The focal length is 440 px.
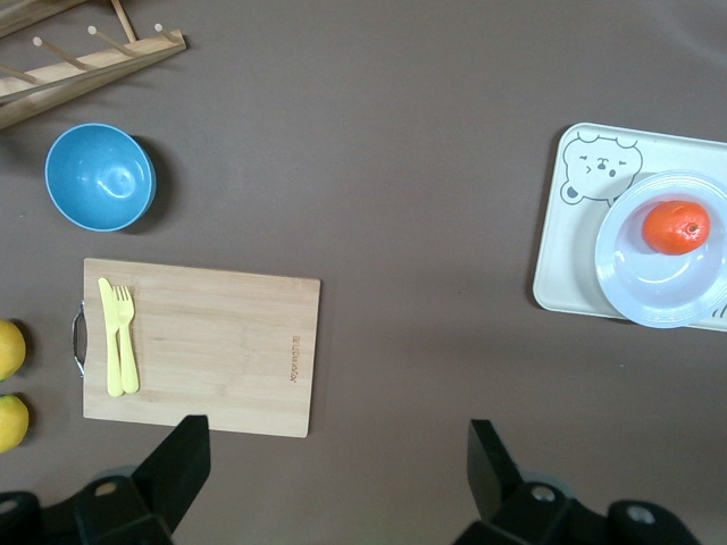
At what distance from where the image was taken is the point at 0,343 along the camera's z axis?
0.58m

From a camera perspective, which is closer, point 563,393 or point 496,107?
point 496,107

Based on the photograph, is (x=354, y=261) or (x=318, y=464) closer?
(x=354, y=261)

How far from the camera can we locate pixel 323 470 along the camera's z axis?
26.43 inches

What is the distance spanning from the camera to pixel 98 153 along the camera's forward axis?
57.7 centimetres

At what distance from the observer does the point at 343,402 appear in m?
0.66

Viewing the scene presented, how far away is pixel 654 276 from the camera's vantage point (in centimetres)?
63.7

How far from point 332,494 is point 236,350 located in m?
0.27

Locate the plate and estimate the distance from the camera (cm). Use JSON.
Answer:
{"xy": [620, 268], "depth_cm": 63.5}

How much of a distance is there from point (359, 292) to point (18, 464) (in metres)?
0.58

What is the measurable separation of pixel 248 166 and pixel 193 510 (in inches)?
20.86

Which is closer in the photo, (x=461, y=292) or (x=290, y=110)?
(x=290, y=110)

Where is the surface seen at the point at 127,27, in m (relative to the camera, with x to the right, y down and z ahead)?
(-0.313, -0.326, 0.570)

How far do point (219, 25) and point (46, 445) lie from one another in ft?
2.16

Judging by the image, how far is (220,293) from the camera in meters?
0.62

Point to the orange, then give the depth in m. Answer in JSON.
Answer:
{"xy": [676, 227], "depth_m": 0.569}

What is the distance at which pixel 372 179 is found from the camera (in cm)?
61.2

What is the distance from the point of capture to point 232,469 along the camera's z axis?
2.190ft

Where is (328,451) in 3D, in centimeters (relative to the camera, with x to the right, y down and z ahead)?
(-5.8, 26.4, 66.7)
